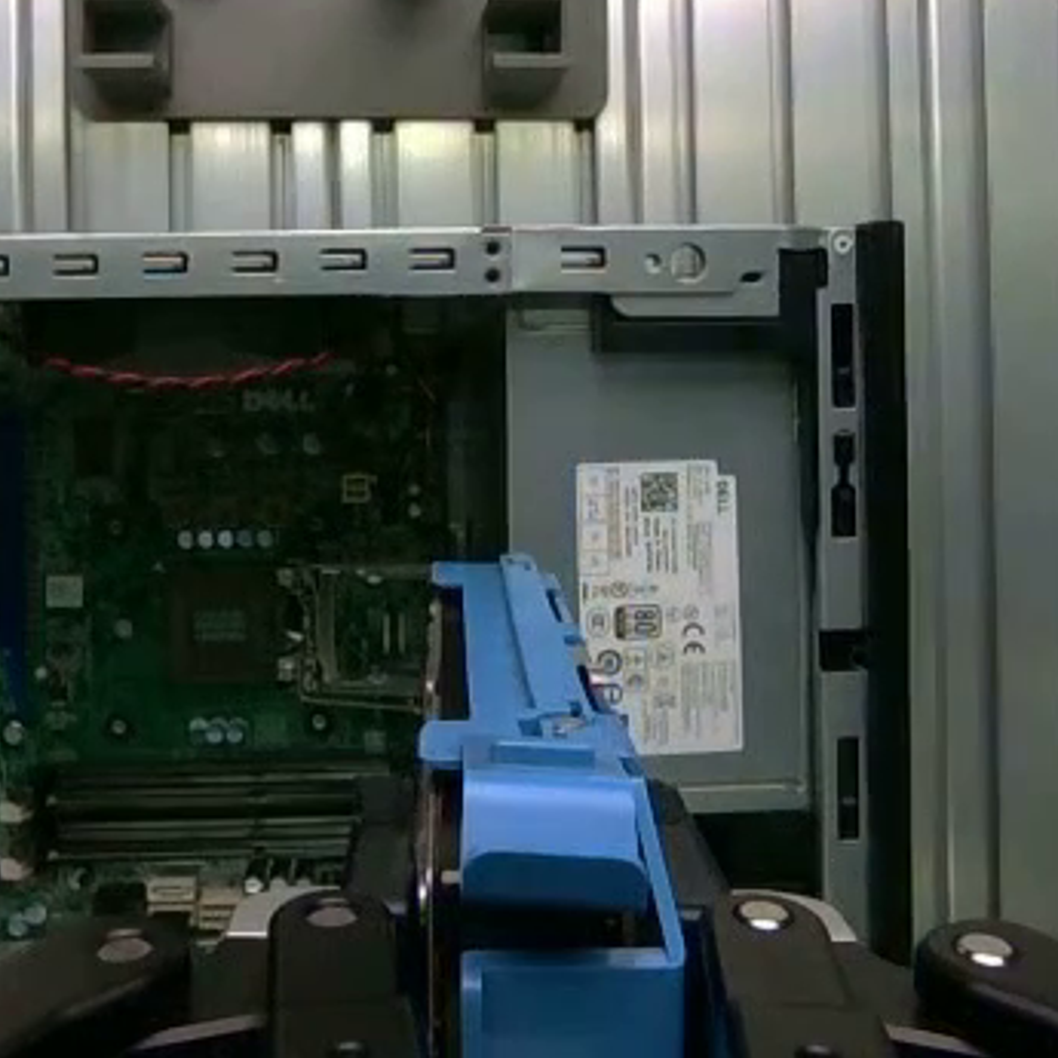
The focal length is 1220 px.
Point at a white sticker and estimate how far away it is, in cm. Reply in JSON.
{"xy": [654, 519], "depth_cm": 31.9}
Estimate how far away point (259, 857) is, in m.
0.45
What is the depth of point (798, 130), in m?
0.48
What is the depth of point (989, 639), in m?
0.48
